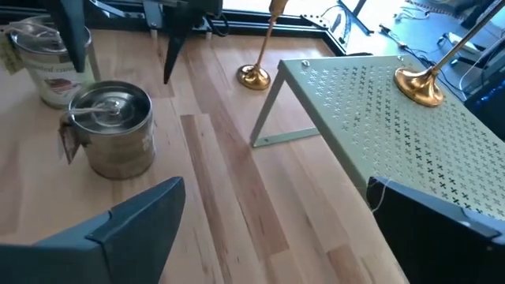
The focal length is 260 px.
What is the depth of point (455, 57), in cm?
297.7
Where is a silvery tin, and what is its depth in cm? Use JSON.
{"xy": [111, 130], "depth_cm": 25.1}
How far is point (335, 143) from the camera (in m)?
0.23
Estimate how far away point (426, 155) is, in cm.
24.5
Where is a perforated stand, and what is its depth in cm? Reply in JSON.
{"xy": [394, 142], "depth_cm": 24.6}
